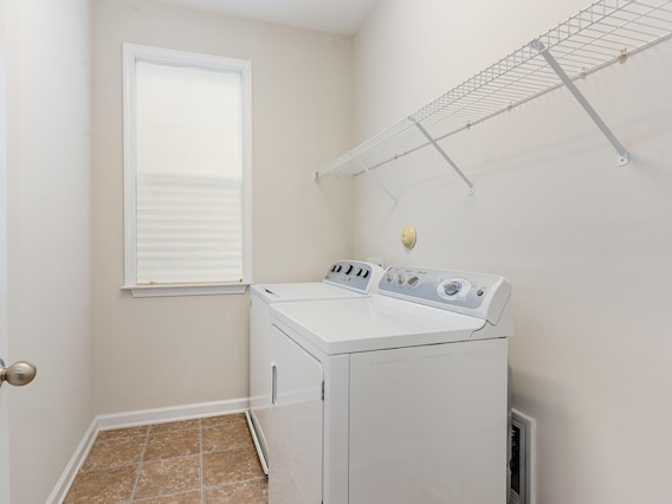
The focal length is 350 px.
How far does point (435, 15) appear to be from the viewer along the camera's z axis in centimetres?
178

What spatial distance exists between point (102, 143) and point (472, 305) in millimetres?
2352

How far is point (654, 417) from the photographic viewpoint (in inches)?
37.2

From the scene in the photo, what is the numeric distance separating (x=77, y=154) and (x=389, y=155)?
1.77m

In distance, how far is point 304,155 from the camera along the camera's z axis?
267 centimetres

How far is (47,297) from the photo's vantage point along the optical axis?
4.88 ft

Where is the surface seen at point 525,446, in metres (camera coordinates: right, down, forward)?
(0.66, 0.68, 1.27)

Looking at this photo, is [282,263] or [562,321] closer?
[562,321]

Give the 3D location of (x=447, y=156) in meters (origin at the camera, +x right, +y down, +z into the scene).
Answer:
(0.49, -0.42, 1.59)

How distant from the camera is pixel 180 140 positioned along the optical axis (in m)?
2.40

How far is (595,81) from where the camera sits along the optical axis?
1074 mm

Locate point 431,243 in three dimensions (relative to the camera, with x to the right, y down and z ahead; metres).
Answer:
(0.48, -0.04, 1.82)

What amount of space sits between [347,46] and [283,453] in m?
2.78

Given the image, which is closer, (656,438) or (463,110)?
(656,438)

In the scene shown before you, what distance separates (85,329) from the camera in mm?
2038

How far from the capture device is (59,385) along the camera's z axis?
5.32 feet

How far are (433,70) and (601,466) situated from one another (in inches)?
68.0

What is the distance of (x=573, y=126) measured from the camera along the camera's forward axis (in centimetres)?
114

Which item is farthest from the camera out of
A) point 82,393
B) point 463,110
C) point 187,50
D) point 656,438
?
point 187,50

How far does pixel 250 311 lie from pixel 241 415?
2.40ft

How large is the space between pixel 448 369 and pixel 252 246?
5.79ft

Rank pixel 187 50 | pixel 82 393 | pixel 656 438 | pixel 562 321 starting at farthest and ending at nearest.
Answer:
pixel 187 50
pixel 82 393
pixel 562 321
pixel 656 438

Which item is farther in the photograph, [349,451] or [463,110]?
[463,110]
